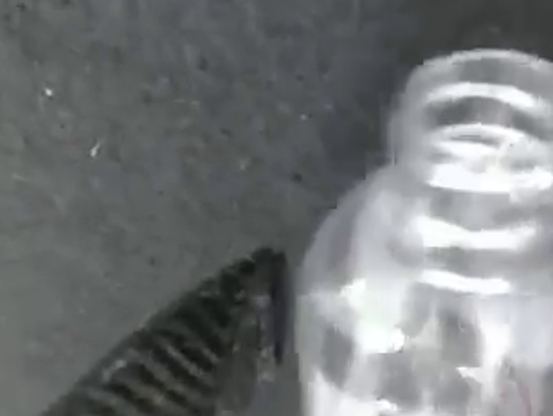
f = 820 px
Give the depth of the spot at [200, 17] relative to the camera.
0.113 m
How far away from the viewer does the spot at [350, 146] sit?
0.121 m
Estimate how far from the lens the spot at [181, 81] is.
0.123 m
